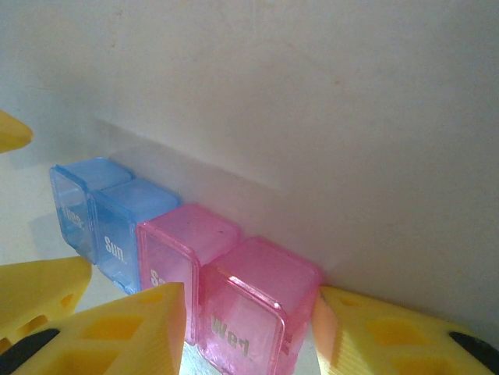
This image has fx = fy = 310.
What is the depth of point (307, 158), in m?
0.079
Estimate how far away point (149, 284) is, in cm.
10.1
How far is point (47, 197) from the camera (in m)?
0.203
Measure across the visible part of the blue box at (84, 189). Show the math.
Real size ≈ 3.9 cm
Edges: (63, 238), (98, 158)
Size in the image = √((98 - 63)² + (238 - 158)²) = 87 px
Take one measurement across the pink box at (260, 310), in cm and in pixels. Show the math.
Real size ≈ 3.1 cm
Edges: (200, 293), (307, 325)
Size in the image = √((307 - 200)² + (325 - 293)²) = 112 px
